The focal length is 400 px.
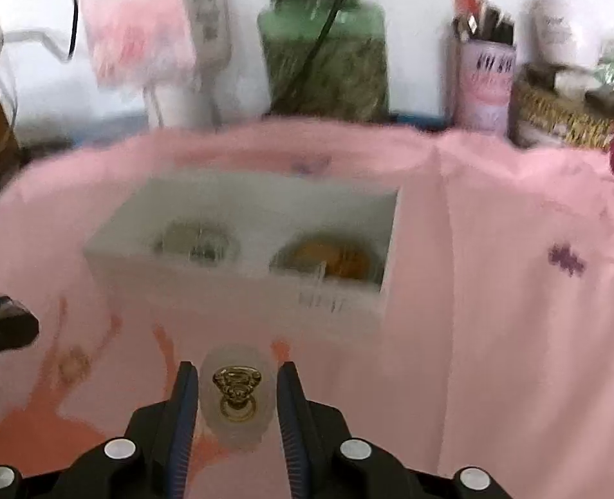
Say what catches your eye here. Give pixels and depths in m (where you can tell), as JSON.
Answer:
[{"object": "gold ornament", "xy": [237, 400], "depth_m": 0.115}, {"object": "gold ring", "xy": [72, 368]}, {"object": "pen cup", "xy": [487, 78], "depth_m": 0.310}, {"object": "box", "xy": [259, 268]}]

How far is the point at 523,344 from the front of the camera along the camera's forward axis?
0.641 ft

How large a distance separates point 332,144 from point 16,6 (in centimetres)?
54.7

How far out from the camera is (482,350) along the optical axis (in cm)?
19.6

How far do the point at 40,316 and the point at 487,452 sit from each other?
0.29m

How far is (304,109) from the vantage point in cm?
35.2

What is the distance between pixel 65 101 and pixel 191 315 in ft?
1.66

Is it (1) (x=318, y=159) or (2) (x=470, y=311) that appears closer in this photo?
(2) (x=470, y=311)

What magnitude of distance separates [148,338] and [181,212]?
11.7 centimetres

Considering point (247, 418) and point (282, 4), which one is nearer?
point (247, 418)

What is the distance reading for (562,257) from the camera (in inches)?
9.69

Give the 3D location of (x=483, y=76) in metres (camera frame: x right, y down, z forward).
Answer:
(0.165, -0.155, 0.311)

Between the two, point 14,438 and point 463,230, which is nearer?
point 14,438

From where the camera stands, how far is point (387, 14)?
1.162ft

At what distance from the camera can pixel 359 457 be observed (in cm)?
7.1

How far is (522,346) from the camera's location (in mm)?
195

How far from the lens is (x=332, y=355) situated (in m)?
0.20

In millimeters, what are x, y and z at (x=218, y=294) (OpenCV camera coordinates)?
(-46, 24, 204)
